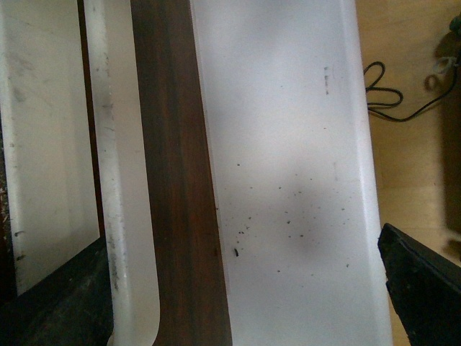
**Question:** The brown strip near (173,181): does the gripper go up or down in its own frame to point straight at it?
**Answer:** Down.

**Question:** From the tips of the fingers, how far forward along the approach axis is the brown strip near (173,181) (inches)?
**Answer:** 3.3 in.

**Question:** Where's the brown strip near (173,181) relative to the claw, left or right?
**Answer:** Left.

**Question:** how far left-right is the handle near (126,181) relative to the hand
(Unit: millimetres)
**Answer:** Left: 41 mm.

